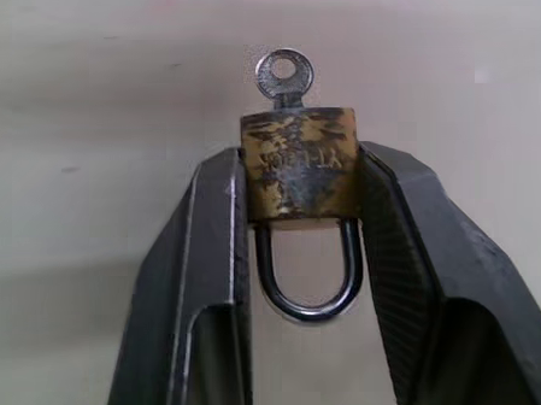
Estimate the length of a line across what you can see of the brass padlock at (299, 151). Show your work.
True size: about 5.4 cm
Endpoints: (296, 50), (306, 321)
Apparent size = sqrt((306 - 296)^2 + (321 - 50)^2) = 271 px
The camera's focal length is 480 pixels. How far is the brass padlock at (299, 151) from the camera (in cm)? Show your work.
Depth = focal length * true size / apparent size = 480 * 5.4 / 271 = 9.6 cm
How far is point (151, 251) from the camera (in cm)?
6.8
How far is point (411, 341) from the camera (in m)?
0.065
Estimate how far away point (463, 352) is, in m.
0.060
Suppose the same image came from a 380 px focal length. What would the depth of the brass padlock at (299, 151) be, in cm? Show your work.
Depth = focal length * true size / apparent size = 380 * 5.4 / 271 = 7.6 cm
